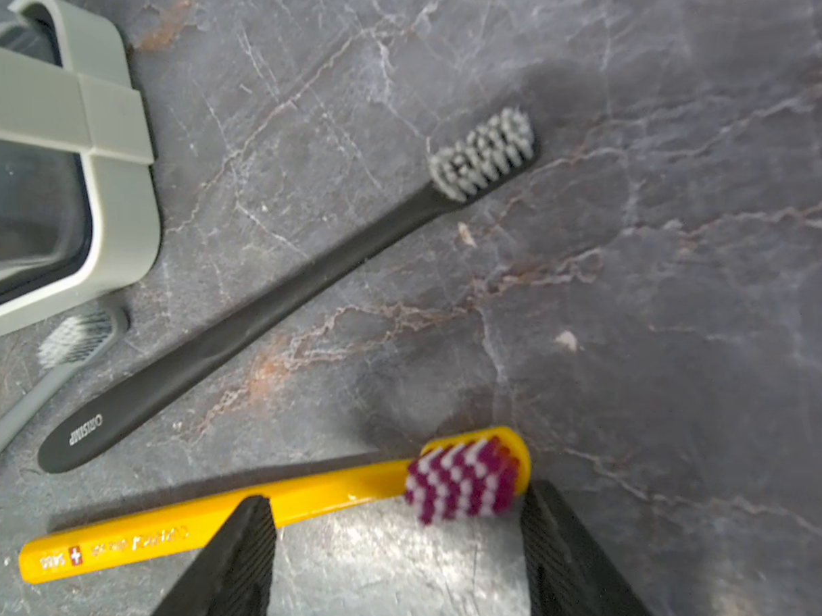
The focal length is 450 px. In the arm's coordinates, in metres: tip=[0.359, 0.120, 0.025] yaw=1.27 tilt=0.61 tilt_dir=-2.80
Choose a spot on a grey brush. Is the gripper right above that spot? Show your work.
Grey brush: pixel (480, 163)
Spot straight below the gripper: (406, 514)
Gap right in the picture ≈ 0.018 m
Gap up in the picture ≈ 0.071 m
Picture right, in the arm's axes = (cos(yaw), sin(yaw)) = (cos(1.27), sin(1.27)) = (0.296, 0.955)
Picture up, in the arm's axes = (-sin(yaw), cos(yaw)) = (-0.955, 0.296)
Move = gap right · picture right + gap up · picture up = 0.018 · (0.296, 0.955) + 0.071 · (-0.955, 0.296) = (-0.062, 0.038) m
Target = tip + move = (0.359, 0.120) + (-0.062, 0.038) = (0.297, 0.158) m
Distance to move = √((-0.062)² + 0.038²) = 0.073 m
Lined up (within 0.02 m)? 0.073 ≥ 0.02, so no
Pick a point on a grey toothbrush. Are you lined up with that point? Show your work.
Grey toothbrush: pixel (92, 329)
Spot straight below the gripper: (406, 514)
Gap right in the picture ≈ -0.100 m
Gap up in the picture ≈ 0.034 m
Picture right, in the arm's axes = (cos(yaw), sin(yaw)) = (cos(1.27), sin(1.27)) = (0.296, 0.955)
Picture up, in the arm's axes = (-sin(yaw), cos(yaw)) = (-0.955, 0.296)
Move = gap right · picture right + gap up · picture up = -0.100 · (0.296, 0.955) + 0.034 · (-0.955, 0.296) = (-0.062, -0.085) m
Target = tip + move = (0.359, 0.120) + (-0.062, -0.085) = (0.297, 0.035) m
Distance to move = √((-0.062)² + (-0.085)²) = 0.105 m
Lined up (within 0.02 m)? 0.105 ≥ 0.02, so no
